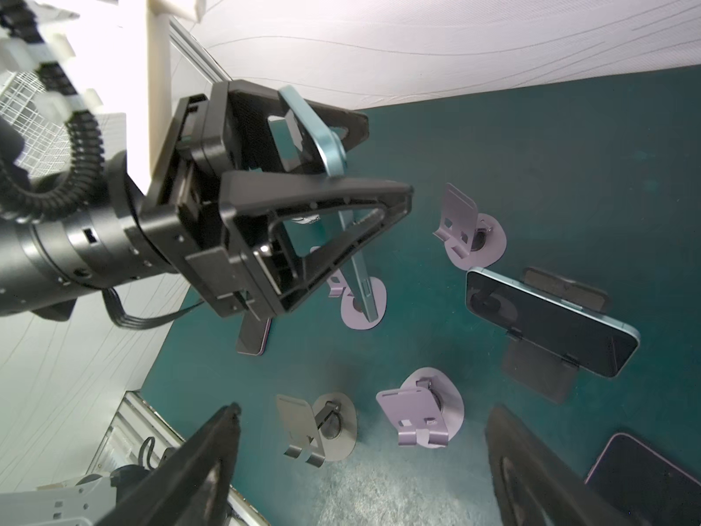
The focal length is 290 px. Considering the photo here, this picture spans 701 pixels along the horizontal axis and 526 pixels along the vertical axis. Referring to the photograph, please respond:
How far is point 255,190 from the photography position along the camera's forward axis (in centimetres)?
10.9

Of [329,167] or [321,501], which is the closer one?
[329,167]

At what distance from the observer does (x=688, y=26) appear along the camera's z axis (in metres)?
0.343

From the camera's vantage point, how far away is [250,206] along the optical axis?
0.346 feet

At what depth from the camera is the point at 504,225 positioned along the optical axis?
41.5cm

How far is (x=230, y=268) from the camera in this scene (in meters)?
0.123

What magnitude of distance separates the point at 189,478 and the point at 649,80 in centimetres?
61.8

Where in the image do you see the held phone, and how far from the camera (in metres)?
(322, 136), 0.119 metres

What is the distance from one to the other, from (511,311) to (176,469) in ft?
1.023

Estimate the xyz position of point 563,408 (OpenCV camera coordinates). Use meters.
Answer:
(0.230, 0.147, 0.314)

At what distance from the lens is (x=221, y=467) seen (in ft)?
0.288

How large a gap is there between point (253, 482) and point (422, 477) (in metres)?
0.270

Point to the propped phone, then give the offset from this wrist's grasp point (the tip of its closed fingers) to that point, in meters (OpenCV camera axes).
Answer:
[550, 323], offset (0.188, 0.006, 0.181)

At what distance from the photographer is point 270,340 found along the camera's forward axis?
0.556 meters

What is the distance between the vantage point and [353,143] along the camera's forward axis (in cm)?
19.0

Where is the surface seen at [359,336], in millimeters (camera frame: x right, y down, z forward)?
(15, 107, 469)

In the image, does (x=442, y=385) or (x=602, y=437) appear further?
(x=442, y=385)

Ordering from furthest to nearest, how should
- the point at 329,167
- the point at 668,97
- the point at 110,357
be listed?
1. the point at 110,357
2. the point at 668,97
3. the point at 329,167

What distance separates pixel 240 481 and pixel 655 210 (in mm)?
671
